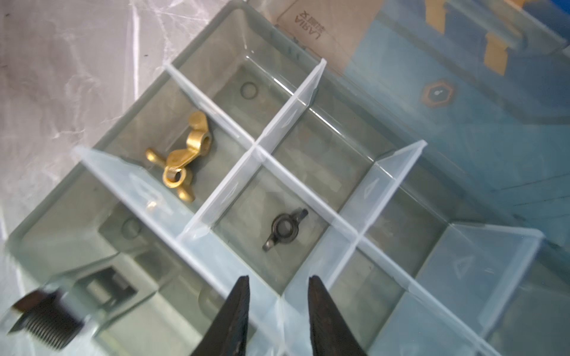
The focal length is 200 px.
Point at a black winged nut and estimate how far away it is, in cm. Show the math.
Position in the image: (284, 227)
Edges: (272, 223), (297, 235)
Apparent span = √((297 − 272)² + (235 − 223)²) = 28 px
Physical span ≈ 2.1 cm
Distance from the camera = focal length × physical span ÷ apparent span = 200 × 2.1 ÷ 28 = 15.0 cm
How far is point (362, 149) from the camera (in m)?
0.165
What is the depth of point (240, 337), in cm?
7.4
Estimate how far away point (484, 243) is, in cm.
12.6
